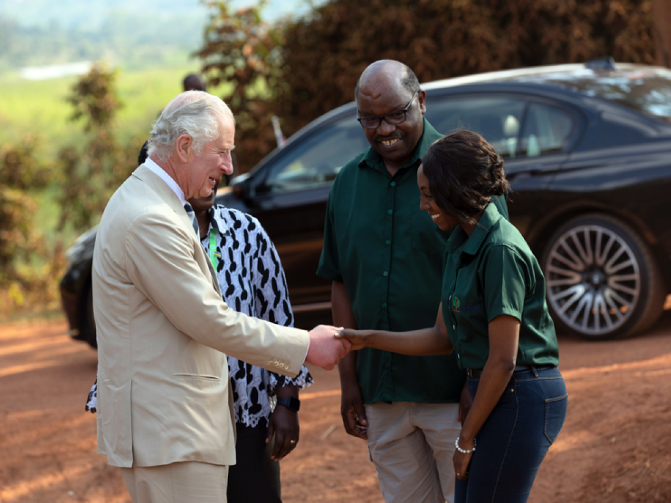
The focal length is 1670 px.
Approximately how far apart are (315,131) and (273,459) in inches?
295

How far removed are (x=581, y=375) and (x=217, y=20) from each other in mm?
15182

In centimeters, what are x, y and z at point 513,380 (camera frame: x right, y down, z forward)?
(53, 38, 498)

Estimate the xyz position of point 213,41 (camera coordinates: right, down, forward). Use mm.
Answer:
(-1804, -3103, 24648)

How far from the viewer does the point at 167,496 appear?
16.7 feet

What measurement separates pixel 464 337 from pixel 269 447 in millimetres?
1424

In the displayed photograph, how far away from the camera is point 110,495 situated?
9775 millimetres

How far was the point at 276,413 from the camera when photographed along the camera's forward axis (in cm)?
632

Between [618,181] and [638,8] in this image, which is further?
[638,8]

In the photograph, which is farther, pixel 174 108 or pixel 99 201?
pixel 99 201

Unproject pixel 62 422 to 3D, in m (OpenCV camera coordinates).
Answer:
(-1.98, 1.24, 12.10)

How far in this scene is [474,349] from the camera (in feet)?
16.8

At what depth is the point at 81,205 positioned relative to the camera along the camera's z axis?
35289 mm

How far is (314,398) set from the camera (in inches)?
460

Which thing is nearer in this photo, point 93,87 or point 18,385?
point 18,385

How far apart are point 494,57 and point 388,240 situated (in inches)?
603

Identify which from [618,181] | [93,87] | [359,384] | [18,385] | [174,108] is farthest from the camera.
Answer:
[93,87]

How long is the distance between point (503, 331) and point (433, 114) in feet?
28.8

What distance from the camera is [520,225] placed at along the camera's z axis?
1235 cm

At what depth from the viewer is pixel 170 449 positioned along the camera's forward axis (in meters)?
4.98

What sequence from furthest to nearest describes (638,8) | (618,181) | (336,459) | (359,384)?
(638,8)
(618,181)
(336,459)
(359,384)

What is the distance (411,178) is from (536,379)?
1355 mm

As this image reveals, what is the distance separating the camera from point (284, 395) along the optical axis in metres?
6.39
